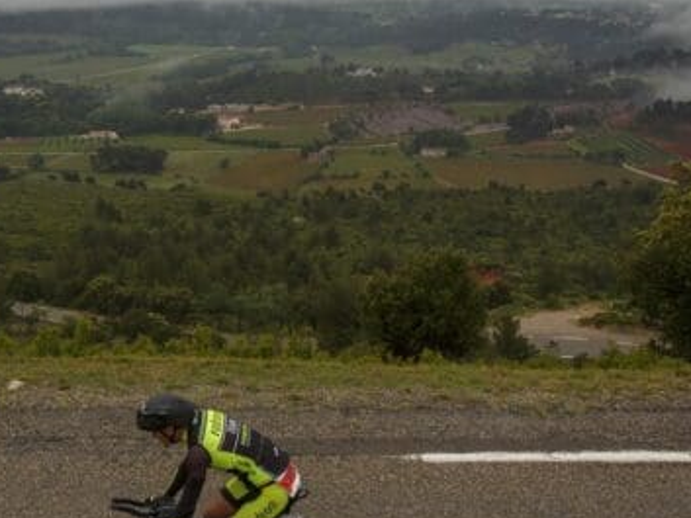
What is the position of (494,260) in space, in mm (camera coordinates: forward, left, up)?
(80715, -11868, -232)

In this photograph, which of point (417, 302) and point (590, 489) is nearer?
point (590, 489)

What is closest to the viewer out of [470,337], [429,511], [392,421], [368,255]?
[429,511]

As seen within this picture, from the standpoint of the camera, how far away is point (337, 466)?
8883mm

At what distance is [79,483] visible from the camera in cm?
823

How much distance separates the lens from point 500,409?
34.2 ft

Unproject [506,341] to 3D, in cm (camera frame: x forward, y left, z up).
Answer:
(4038, -643, -336)

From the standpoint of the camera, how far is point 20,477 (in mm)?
8276

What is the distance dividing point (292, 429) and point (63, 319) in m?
55.8

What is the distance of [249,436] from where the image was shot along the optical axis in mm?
6249

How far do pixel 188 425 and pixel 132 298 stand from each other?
6150 cm

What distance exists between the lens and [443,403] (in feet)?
34.8

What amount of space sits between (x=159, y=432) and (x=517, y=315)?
57392mm

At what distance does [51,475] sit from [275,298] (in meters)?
58.0

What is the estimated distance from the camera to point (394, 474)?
8.72 meters

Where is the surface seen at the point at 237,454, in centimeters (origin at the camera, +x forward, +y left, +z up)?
(614, 68, -124)

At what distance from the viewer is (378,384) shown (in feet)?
37.3

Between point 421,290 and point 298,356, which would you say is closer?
point 298,356

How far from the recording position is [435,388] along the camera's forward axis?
11172 mm

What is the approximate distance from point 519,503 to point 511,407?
92.7 inches

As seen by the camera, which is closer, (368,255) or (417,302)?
(417,302)

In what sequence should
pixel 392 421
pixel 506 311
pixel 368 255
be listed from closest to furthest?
pixel 392 421, pixel 506 311, pixel 368 255

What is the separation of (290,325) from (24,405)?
47049 millimetres
